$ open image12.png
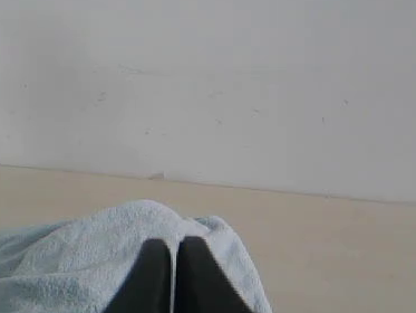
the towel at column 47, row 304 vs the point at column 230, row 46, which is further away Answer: the point at column 230, row 46
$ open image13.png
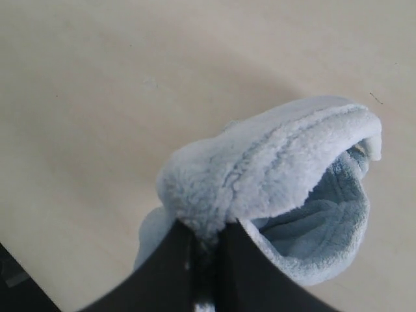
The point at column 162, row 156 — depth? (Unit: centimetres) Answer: 44.4 centimeters
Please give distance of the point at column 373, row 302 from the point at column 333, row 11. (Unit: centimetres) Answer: 39.5 centimeters
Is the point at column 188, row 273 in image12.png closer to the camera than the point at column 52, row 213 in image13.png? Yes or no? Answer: yes
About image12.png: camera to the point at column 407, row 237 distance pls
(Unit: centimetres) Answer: 59.4 centimeters
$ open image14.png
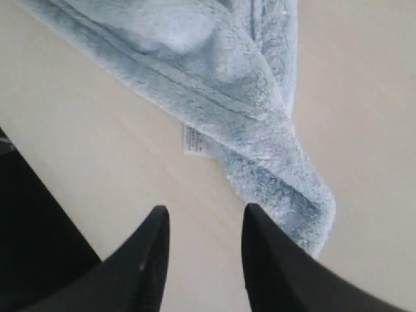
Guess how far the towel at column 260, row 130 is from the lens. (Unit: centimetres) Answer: 18.9 centimeters
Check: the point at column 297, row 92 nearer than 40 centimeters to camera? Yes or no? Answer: yes
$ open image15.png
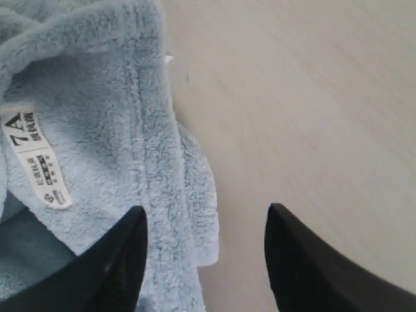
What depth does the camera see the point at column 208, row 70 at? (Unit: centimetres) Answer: 19.2 centimeters
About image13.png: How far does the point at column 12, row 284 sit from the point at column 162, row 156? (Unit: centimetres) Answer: 25.4 centimeters
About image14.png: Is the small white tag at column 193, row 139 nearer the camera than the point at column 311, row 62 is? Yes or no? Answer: no
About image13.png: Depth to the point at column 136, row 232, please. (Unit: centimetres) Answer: 41.6 centimeters
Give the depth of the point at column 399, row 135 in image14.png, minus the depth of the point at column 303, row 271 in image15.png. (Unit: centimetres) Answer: 8.7 centimeters
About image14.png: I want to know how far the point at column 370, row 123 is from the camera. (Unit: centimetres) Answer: 17.3 centimeters
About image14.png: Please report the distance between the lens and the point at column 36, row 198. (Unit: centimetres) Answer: 26.1 centimeters
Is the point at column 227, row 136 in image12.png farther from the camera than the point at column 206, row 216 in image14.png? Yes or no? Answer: yes
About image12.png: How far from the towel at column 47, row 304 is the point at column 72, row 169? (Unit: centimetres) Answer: 40.4 centimeters
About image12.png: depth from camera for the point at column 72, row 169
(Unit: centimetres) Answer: 71.8 centimeters
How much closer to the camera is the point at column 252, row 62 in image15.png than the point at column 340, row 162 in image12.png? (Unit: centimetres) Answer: 46.3 centimeters
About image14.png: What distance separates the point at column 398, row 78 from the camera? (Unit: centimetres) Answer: 16.8 centimeters
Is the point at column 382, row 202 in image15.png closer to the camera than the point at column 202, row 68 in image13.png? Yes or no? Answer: yes
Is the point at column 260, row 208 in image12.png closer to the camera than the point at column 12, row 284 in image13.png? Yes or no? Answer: no
